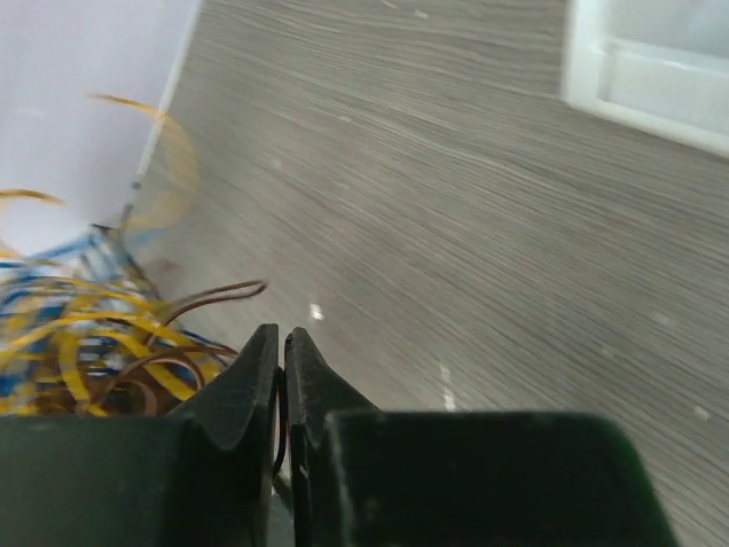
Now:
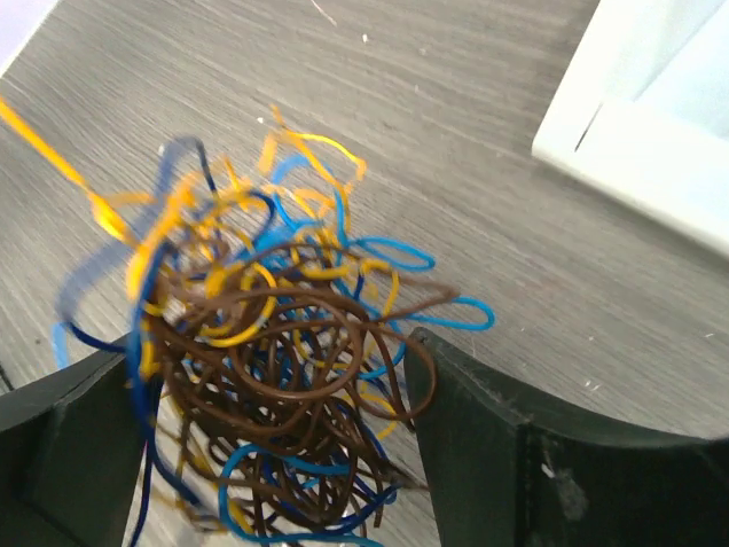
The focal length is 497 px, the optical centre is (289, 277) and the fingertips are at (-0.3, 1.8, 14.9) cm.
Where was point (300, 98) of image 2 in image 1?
[373, 89]
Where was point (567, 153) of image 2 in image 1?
[596, 103]
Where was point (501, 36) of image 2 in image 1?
out of view
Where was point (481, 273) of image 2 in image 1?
[551, 225]
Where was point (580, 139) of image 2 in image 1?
[609, 84]
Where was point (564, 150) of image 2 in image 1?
[593, 101]
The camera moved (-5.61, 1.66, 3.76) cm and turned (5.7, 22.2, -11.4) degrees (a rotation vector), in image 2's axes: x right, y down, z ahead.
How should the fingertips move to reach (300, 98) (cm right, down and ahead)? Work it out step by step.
Same point in image 1: (373, 89)
Lens distortion: small
With the camera's turn undone = (373, 89) rotated by (-5.7, -22.2, 11.4) degrees = (209, 145)
Parallax in x = 209 - 300 = -91 px
Pixels from centre = 209 - 289 = -80 px
Depth = (focal length × move right - pixels from centre × move ahead) / parallax = (497 × (-5.61) - (-80) × 3.76) / (-91) = (-2788.17 - (-300.8)) / (-91) = -2487.37 / (-91) = 27.3 cm
Right of the camera = (x - centre x) × depth / focal length = (300 - 289) × 27.3 / 497 = 0.6 cm
Down from the camera = (y - centre y) × depth / focal length = (98 - 277) × 27.3 / 497 = -9.8 cm
From the fingertips = (right, down, depth) - fingertips = (0.6, -9.8, 27.3) - (-0.3, 1.8, 14.9) = (0.9, -11.6, 12.4) cm
Between the fingers? no
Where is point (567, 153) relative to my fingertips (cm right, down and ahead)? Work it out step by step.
Same point in image 1: (596, 103)
Lens distortion: small
With the camera's turn undone = (596, 103) rotated by (-5.7, -22.2, 11.4) degrees = (387, 213)
Parallax in x = 387 - 567 = -180 px
Pixels from centre = 387 - 289 = 98 px
Depth = (focal length × move right - pixels from centre × move ahead) / parallax = (497 × (-5.61) - 98 × 3.76) / (-180) = (-2788.17 - 368.48) / (-180) = -3156.65 / (-180) = 17.5 cm
Right of the camera ≈ 9.9 cm
Down from the camera ≈ -4.5 cm
From the fingertips = (right, down, depth) - fingertips = (9.9, -4.5, 17.5) - (-0.3, 1.8, 14.9) = (10.2, -6.3, 2.6) cm
Between the fingers? no
